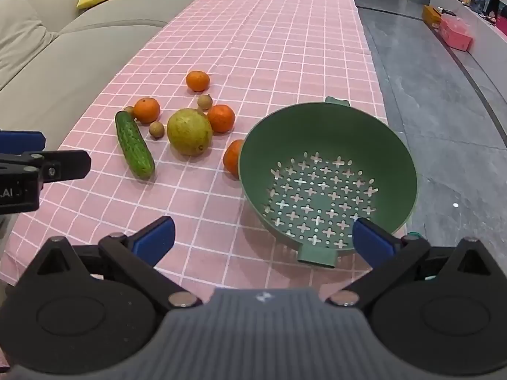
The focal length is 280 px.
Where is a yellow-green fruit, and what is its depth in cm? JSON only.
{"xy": [190, 133], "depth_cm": 36.1}
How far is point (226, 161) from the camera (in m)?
0.360
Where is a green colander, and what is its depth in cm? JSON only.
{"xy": [318, 166], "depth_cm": 38.1}
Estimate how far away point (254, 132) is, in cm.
31.7
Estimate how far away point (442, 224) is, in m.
0.740
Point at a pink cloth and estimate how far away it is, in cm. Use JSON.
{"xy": [271, 48], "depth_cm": 61.2}
